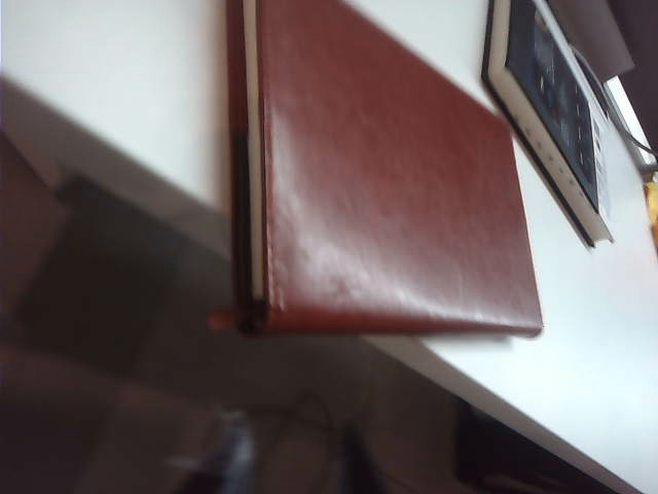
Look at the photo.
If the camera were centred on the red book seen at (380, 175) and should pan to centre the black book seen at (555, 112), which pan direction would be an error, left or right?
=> left
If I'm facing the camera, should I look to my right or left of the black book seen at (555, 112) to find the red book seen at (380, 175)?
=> right
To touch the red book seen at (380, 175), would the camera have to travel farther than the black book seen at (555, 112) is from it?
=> no
